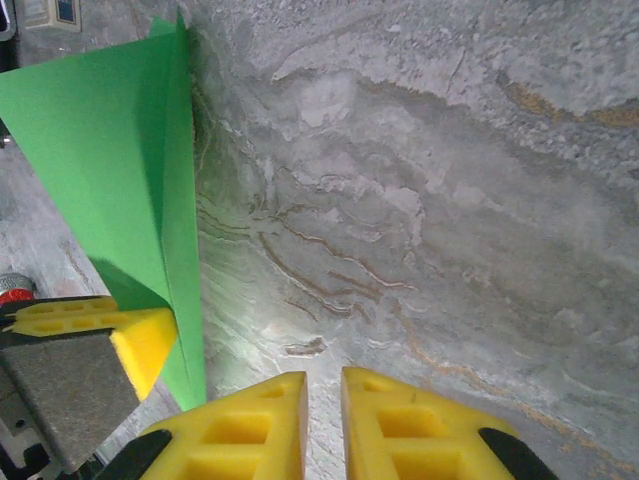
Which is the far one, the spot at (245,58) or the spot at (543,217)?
spot at (245,58)

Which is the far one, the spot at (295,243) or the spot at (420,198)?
spot at (295,243)

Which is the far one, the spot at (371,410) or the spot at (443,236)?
spot at (443,236)

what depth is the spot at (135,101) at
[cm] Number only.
15.8

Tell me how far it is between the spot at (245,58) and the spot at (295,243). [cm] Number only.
7.5

